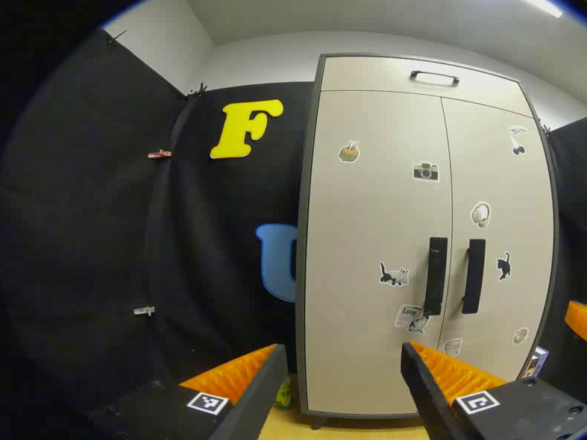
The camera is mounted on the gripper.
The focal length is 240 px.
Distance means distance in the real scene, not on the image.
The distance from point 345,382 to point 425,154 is 21.2 inches.
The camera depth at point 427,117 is 15.1 inches.
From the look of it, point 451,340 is 12.5 inches from the camera.
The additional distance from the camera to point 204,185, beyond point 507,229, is 23.4 inches.
